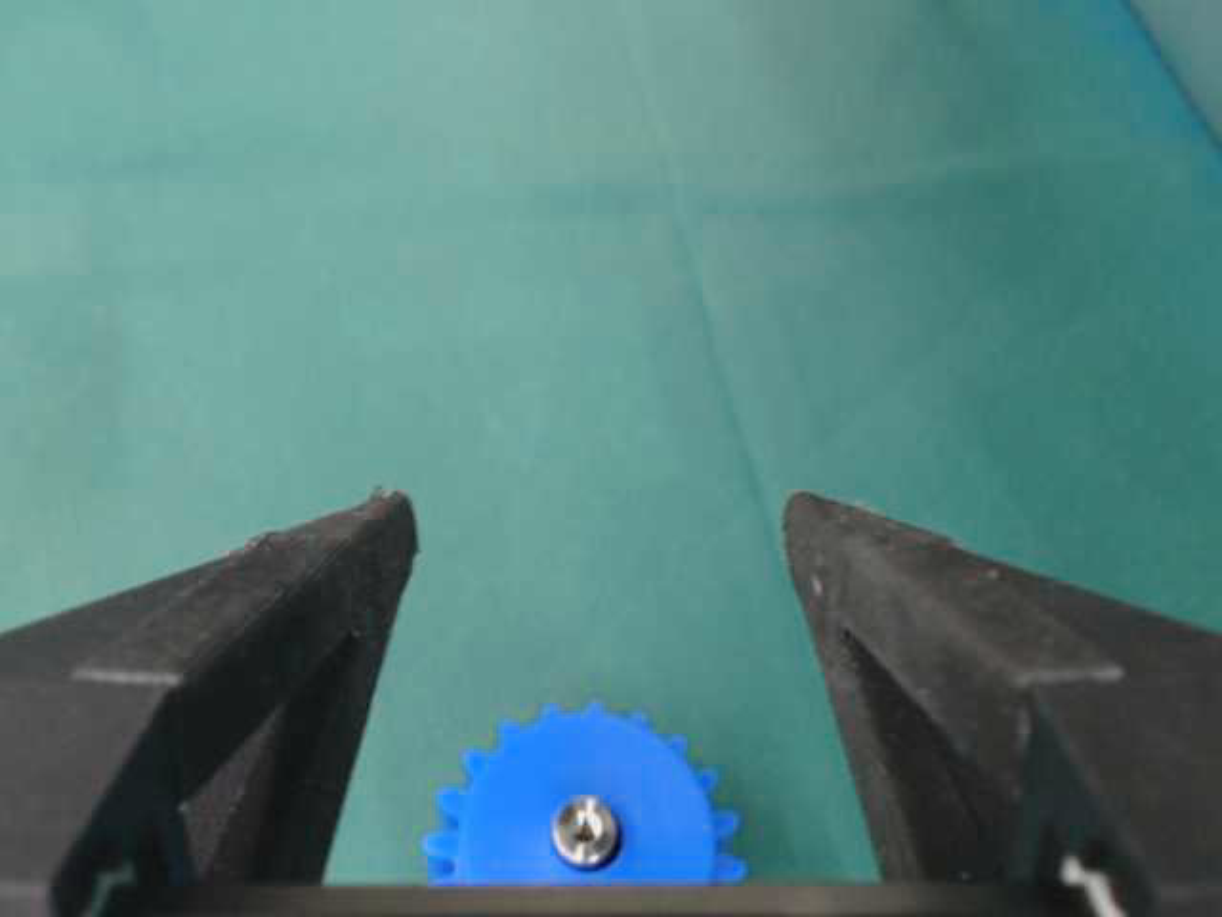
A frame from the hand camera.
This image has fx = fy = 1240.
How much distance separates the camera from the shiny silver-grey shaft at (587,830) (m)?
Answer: Roughly 0.234 m
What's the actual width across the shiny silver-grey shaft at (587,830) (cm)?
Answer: Roughly 1.3 cm
